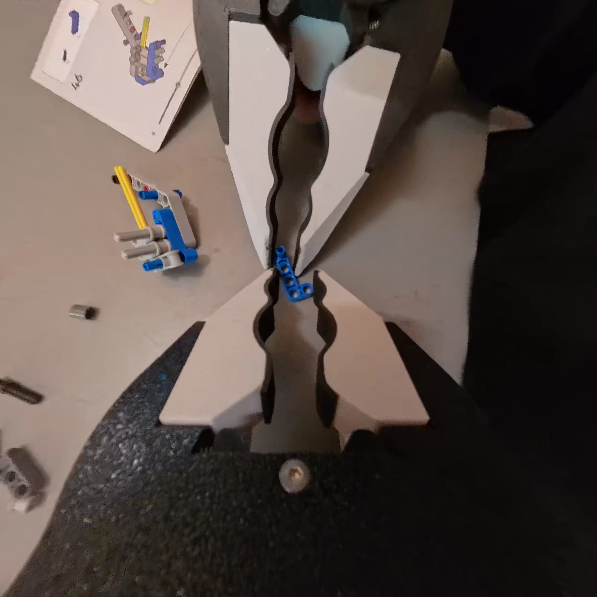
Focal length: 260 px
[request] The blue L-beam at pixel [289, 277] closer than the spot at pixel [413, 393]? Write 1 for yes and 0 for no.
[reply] 0
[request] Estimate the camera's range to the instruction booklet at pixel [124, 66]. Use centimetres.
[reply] 17 centimetres, roughly.
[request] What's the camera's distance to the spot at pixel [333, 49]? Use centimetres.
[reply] It's roughly 11 centimetres from the lens.
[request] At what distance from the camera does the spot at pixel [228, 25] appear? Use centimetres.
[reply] I'd say 10 centimetres.
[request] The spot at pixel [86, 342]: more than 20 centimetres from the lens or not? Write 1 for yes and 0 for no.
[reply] 0
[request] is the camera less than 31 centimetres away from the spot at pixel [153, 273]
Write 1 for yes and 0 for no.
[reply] 1
